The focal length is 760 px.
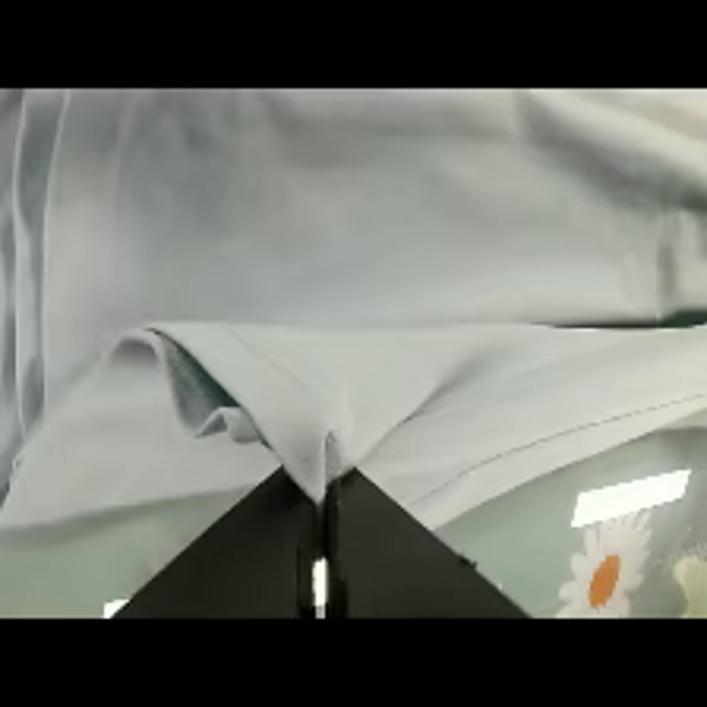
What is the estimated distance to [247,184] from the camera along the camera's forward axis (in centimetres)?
27.3

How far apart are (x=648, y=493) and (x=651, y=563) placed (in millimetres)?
67

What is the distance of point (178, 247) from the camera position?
263 millimetres

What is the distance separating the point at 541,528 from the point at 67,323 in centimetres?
32.9

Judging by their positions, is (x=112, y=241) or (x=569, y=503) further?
(x=569, y=503)

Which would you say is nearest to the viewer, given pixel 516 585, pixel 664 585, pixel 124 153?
pixel 124 153

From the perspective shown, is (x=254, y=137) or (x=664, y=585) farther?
(x=664, y=585)

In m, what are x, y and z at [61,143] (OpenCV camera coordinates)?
(-0.080, -0.067, 0.227)

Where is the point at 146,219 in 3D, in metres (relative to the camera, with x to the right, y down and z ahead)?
(-0.061, -0.049, 0.253)

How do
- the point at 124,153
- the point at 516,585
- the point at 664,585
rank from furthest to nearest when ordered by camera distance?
the point at 664,585 → the point at 516,585 → the point at 124,153

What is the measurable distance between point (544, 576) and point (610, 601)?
9.5 centimetres

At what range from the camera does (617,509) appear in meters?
0.52

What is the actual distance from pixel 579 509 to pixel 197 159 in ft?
1.14

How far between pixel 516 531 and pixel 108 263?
0.30 metres

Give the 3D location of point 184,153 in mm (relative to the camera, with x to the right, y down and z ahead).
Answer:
(-49, -71, 254)

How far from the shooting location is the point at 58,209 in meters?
0.23

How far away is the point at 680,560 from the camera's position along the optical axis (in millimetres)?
599

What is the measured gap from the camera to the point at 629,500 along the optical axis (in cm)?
52.3

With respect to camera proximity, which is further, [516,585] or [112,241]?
[516,585]

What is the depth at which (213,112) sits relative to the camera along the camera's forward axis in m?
0.25

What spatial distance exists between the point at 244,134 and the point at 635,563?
445 mm

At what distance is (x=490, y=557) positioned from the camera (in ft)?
1.46

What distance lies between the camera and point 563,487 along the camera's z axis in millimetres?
470
